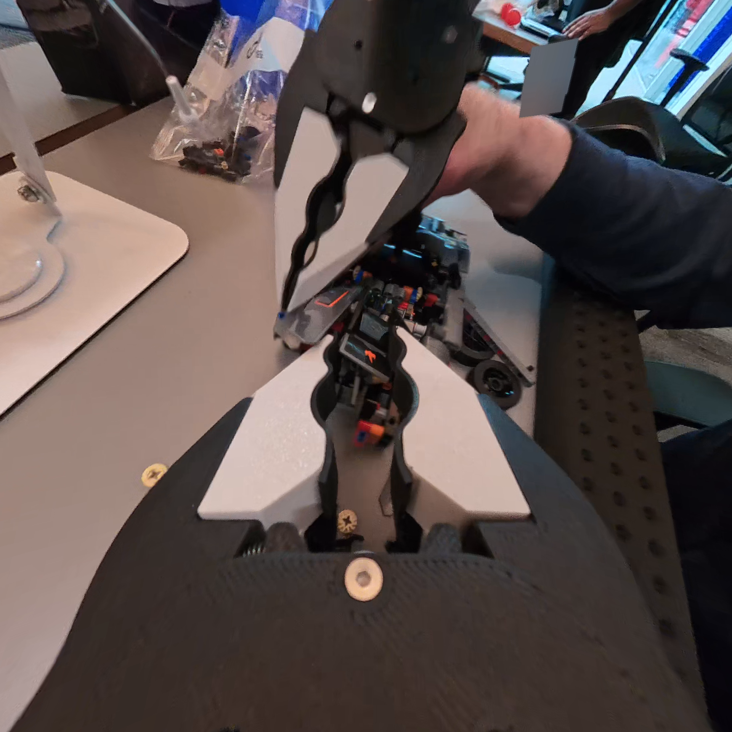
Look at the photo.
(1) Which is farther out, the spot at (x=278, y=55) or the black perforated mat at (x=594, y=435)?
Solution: I think the spot at (x=278, y=55).
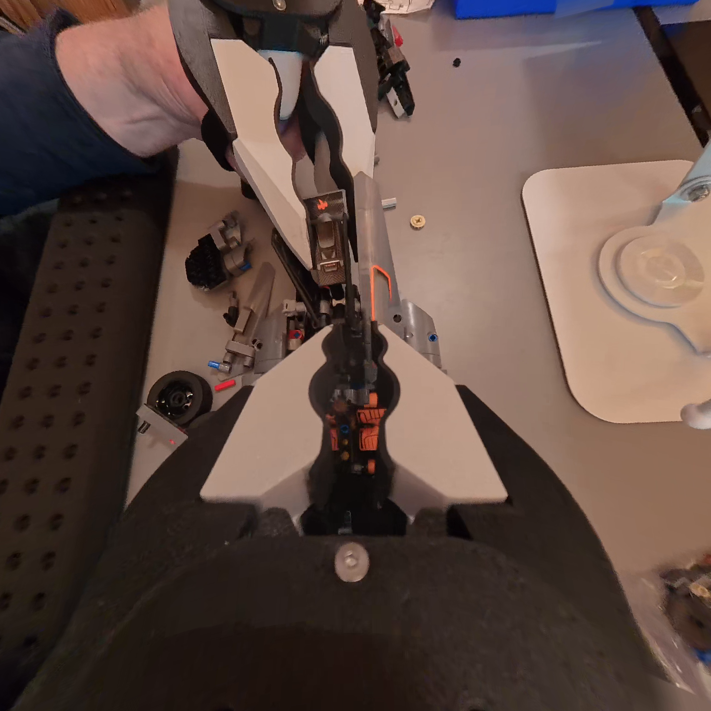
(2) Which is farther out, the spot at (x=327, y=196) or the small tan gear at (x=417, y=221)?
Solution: I think the small tan gear at (x=417, y=221).
